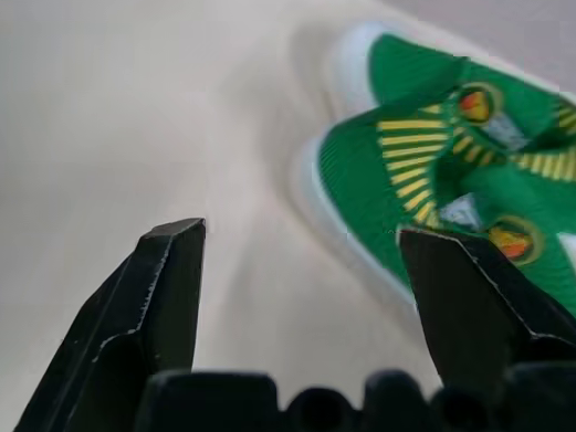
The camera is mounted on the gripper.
Work out how far the point at (284, 335) is from the camera's viewpoint. No need to be exact.

Roughly 0.17 meters.

Is the point at (318, 108) nearer the camera than the point at (378, 180) is?

No.

The point at (218, 114) closer than the point at (400, 116)?

No.

How far away from the viewer does the point at (156, 312) sit? No need to be exact.

Roughly 0.07 meters.

